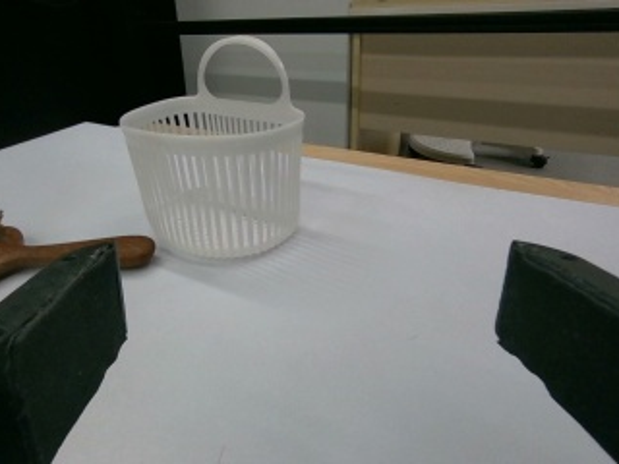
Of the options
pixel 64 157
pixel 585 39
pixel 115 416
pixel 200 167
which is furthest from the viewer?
pixel 585 39

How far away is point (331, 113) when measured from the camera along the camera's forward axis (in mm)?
1523

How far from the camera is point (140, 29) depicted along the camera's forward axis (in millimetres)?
1382

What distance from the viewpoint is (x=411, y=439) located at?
0.608 ft

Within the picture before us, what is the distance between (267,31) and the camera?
3.919 feet

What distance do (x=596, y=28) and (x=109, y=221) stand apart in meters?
0.990

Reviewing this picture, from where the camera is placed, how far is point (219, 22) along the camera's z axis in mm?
1240

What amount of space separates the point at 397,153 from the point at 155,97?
1109mm

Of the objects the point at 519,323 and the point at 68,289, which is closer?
the point at 68,289

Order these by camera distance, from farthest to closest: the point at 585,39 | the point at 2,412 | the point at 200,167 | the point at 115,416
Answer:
1. the point at 585,39
2. the point at 200,167
3. the point at 115,416
4. the point at 2,412

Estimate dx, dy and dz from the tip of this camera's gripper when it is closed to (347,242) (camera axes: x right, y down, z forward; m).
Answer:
(0.029, 0.000, 0.215)

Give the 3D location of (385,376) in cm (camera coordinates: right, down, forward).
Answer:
(3.8, 7.3, 21.6)

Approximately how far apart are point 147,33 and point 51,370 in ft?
5.227

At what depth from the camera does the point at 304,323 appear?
0.817ft

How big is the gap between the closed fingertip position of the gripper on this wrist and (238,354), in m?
0.135

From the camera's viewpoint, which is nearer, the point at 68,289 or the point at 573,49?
the point at 68,289

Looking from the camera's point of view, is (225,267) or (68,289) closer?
(68,289)

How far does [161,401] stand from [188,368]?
22 millimetres

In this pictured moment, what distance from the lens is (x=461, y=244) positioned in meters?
0.323

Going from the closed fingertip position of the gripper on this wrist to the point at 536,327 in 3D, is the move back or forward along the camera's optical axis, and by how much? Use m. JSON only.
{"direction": "back", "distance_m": 0.027}

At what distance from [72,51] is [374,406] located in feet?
5.250

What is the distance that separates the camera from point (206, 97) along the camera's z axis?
13.51 inches

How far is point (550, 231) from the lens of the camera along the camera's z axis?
33.7cm

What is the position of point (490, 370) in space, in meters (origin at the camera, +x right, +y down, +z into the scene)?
(0.091, 0.070, 0.219)

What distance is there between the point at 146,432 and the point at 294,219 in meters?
0.185

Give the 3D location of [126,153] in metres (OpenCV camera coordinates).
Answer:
(-0.234, -0.100, 0.518)

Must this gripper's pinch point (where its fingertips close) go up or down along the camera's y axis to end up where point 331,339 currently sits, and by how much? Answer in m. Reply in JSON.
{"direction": "down", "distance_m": 0.052}
